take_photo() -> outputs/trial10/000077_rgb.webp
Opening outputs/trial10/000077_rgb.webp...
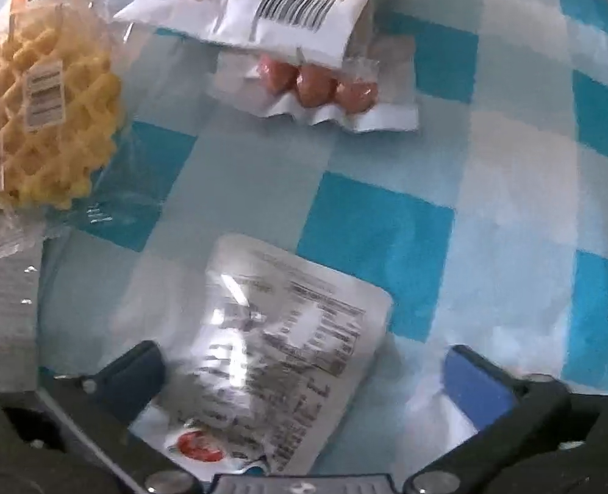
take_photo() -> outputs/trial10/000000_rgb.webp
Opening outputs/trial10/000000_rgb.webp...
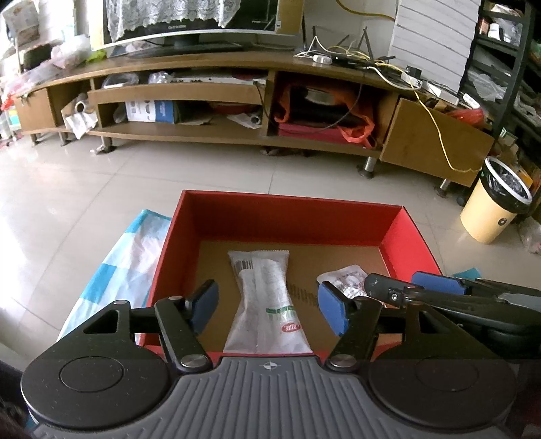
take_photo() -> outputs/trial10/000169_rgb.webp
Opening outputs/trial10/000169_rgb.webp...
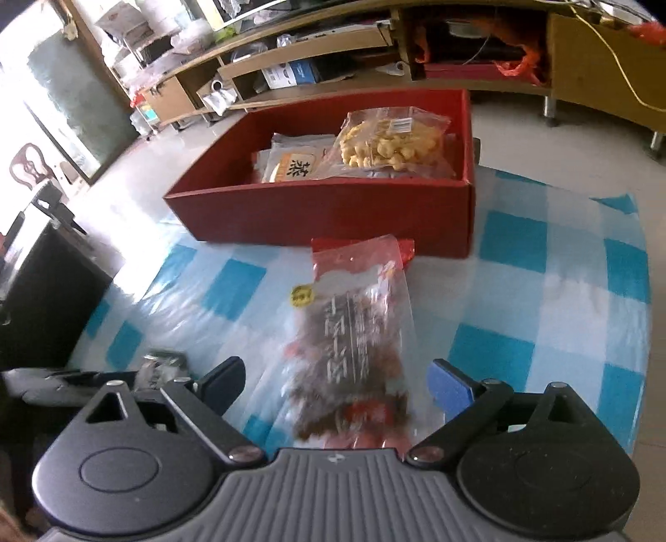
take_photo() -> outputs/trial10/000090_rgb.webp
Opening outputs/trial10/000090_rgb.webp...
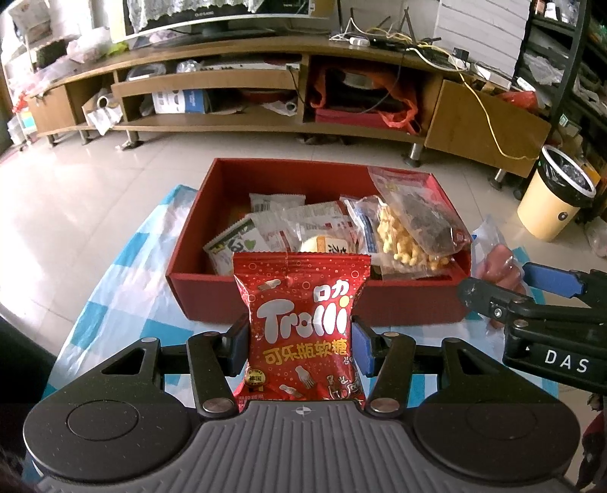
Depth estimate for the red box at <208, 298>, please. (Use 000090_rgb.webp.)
Approx. 21.8 centimetres

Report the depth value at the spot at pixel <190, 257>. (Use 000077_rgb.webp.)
Approx. 16.4 centimetres

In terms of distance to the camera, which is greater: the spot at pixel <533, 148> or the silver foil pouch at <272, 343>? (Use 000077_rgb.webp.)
The spot at pixel <533, 148>

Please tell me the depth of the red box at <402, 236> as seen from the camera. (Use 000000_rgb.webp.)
Approx. 29.4 centimetres

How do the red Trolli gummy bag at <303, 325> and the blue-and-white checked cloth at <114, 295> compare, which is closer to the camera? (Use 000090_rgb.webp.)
The red Trolli gummy bag

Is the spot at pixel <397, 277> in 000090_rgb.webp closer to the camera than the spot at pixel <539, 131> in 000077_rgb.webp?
No

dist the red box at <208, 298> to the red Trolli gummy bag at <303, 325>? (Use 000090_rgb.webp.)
Approx. 10.8 centimetres

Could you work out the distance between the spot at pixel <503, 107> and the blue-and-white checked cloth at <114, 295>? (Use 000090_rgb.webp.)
Approx. 99.0 centimetres

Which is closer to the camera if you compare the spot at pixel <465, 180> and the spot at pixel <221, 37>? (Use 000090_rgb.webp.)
The spot at pixel <221, 37>

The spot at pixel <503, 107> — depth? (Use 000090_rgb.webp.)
Approx. 59.5 centimetres

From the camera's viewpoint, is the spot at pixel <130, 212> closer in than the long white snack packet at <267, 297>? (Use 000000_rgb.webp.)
No

